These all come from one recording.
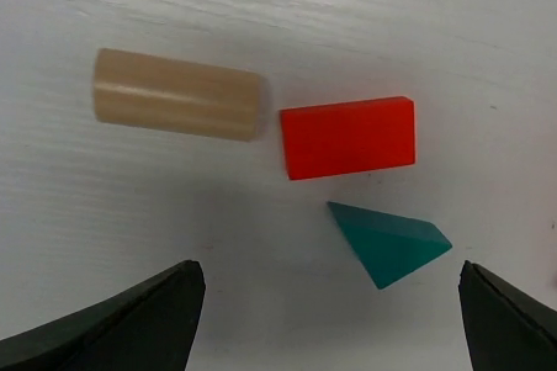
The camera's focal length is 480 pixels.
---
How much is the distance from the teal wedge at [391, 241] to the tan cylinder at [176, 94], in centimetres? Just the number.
9.3
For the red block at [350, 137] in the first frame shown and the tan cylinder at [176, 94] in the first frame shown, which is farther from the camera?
red block
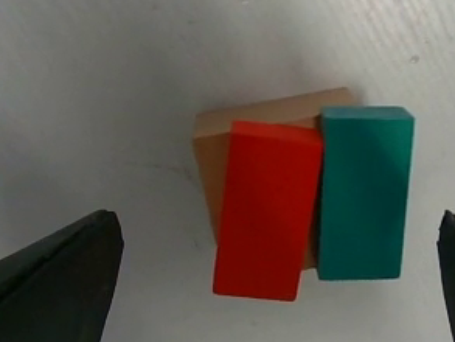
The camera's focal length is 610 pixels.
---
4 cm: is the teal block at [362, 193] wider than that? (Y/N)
N
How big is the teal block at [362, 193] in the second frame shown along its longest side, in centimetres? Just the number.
5.0
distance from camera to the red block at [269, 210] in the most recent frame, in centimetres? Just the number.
17.1
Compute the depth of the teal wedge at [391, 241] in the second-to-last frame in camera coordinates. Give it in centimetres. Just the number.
18.9
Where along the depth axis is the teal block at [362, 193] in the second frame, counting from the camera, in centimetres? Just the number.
17.1
